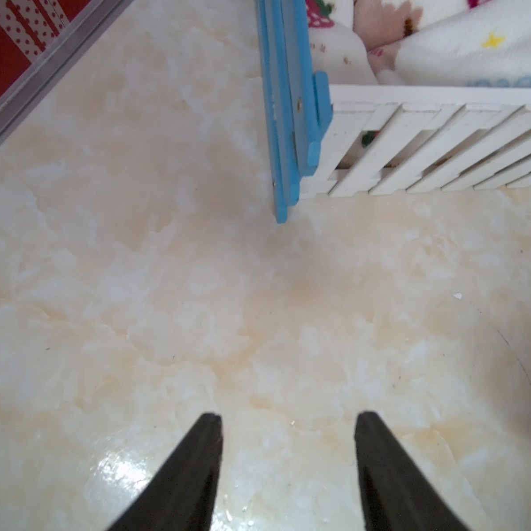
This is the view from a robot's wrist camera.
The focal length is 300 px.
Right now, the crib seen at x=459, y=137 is 157 millimetres from the gripper tips.
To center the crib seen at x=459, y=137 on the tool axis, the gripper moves 91 millimetres to the right and 72 millimetres up.
